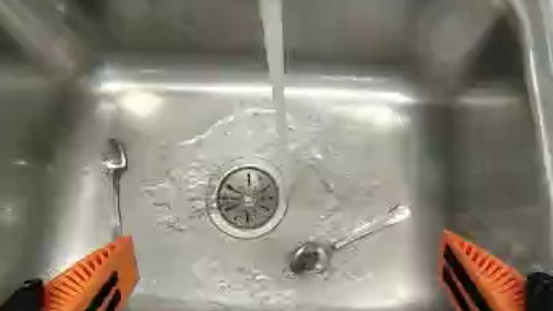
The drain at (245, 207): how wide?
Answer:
approximately 96 mm
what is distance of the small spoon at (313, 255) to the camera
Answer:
approximately 478 mm
